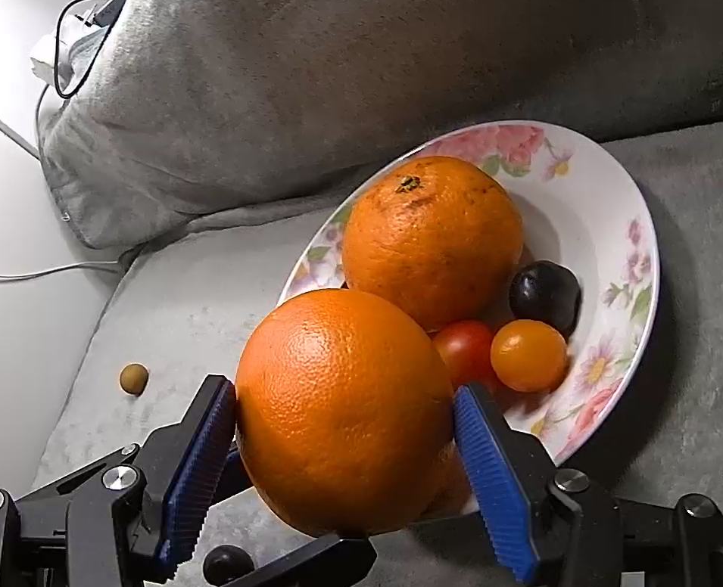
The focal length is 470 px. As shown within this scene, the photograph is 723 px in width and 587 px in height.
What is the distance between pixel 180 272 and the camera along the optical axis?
1.438 ft

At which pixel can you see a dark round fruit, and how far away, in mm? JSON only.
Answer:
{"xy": [228, 564], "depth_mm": 187}

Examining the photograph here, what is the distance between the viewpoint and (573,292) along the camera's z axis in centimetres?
15.3

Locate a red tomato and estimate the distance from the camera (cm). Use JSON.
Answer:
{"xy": [462, 349], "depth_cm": 15.6}

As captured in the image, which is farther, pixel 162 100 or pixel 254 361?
pixel 162 100

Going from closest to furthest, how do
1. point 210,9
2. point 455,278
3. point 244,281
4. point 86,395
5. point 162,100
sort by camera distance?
point 455,278
point 210,9
point 162,100
point 244,281
point 86,395

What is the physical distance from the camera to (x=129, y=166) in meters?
0.379

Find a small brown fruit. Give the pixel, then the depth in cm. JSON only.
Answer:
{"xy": [133, 379], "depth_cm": 36.5}

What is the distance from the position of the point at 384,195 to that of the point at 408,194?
11 millimetres

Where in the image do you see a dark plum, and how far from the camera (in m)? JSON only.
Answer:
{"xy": [546, 288], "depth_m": 0.153}

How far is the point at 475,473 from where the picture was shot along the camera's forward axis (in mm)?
98

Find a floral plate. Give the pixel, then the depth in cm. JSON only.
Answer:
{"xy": [633, 246], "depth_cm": 13.4}

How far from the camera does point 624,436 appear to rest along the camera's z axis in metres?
0.130

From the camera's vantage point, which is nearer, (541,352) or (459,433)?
(459,433)

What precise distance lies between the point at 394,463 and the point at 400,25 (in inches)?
6.66

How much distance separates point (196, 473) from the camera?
0.085 meters

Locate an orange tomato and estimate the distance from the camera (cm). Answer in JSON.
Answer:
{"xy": [528, 354], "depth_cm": 13.8}

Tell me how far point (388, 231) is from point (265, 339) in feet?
0.213

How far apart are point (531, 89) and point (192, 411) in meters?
0.189

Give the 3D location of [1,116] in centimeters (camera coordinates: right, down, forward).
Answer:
(-46.0, -22.2, 43.2)

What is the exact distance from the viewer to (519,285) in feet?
0.520

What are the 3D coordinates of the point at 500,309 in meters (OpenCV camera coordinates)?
(0.054, 0.007, 0.177)

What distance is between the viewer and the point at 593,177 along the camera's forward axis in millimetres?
158
